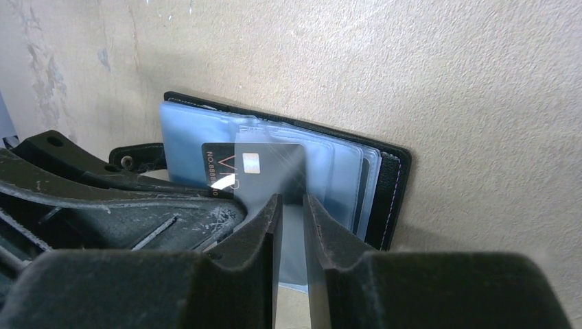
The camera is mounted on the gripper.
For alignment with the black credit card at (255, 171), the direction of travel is left.
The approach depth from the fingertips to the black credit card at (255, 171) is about 1.6cm.
